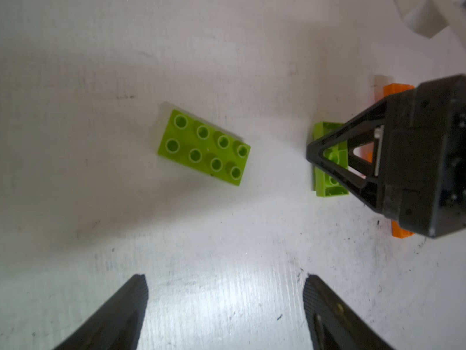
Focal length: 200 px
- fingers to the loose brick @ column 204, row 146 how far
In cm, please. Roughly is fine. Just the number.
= 8
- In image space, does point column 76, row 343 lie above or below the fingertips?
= below
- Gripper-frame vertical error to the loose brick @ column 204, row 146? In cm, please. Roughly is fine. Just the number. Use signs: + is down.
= -4
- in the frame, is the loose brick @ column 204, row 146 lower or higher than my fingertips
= higher
